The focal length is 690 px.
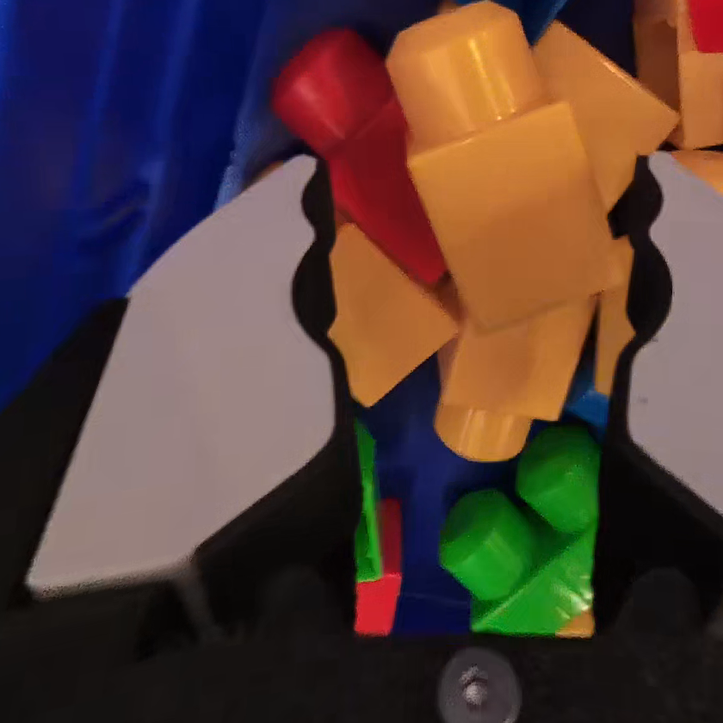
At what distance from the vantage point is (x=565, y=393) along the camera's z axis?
0.582 feet

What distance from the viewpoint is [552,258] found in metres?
0.13

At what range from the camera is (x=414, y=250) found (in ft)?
0.52

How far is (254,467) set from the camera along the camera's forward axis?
2.99 inches

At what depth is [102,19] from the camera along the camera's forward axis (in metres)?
0.10

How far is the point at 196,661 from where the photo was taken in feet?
0.20

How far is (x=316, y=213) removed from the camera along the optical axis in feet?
0.37

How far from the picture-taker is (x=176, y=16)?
4.58 inches
